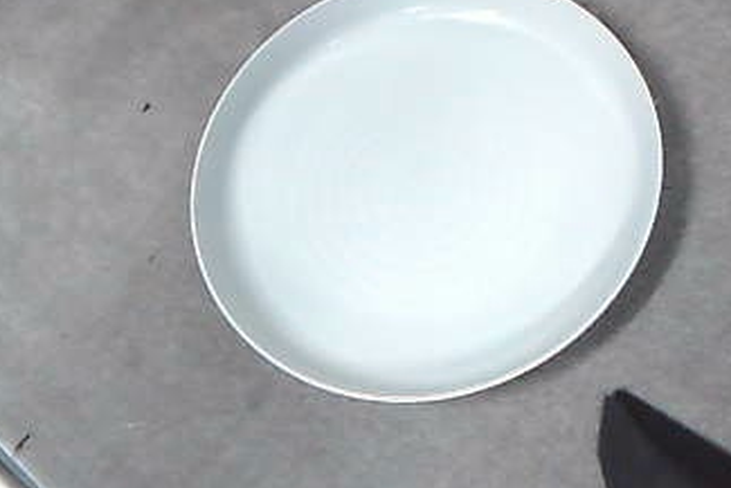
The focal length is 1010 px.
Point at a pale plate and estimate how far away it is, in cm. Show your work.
Pixel: (428, 181)
Endpoints: (192, 185), (662, 185)
Apparent span = 662 - 192 = 470 px
Real span ≈ 18.5 cm
Depth = focal length × real span / apparent span = 1010 × 18.5 / 470 = 39.8 cm
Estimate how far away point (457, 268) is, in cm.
38.6
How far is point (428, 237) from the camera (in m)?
0.40
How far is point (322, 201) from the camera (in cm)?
41.7
